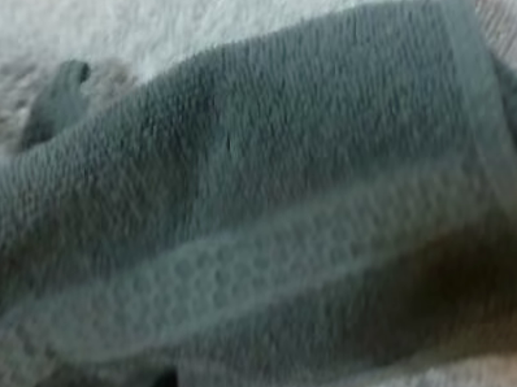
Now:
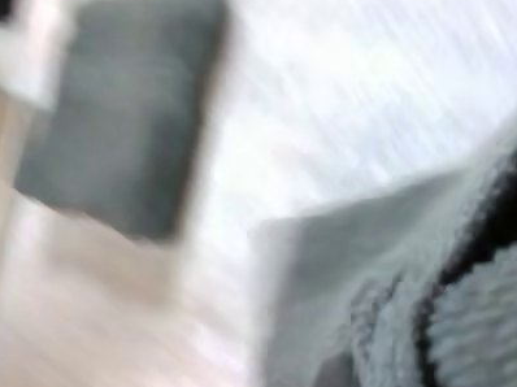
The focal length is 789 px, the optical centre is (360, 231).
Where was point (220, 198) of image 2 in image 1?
out of view
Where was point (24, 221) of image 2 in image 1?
out of view
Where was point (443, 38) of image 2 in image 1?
out of view
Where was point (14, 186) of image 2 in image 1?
out of view
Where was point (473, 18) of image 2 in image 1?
out of view
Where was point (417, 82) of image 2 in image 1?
out of view
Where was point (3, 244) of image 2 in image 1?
out of view
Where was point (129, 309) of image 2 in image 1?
out of view
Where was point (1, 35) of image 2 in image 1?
out of view
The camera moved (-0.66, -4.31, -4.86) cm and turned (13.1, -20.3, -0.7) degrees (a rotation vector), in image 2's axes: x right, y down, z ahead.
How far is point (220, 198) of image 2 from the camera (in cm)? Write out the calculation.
Same point in image 1: out of view, so can't triangulate
Depth ~ 43.2 cm
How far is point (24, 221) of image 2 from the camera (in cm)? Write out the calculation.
Same point in image 1: out of view, so can't triangulate
Depth ~ 55.6 cm
